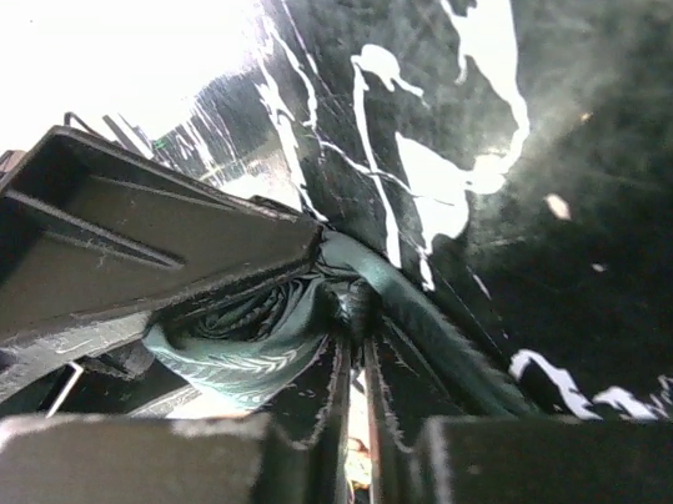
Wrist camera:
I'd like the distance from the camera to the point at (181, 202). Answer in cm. about 14.0 centimeters
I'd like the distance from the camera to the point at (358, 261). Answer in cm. about 12.0 centimeters
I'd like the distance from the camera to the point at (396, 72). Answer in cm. about 6.1 centimeters
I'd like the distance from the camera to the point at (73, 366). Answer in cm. about 17.0 centimeters
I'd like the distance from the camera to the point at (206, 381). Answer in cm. about 12.8 centimeters
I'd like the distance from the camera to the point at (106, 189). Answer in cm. about 14.5 centimeters
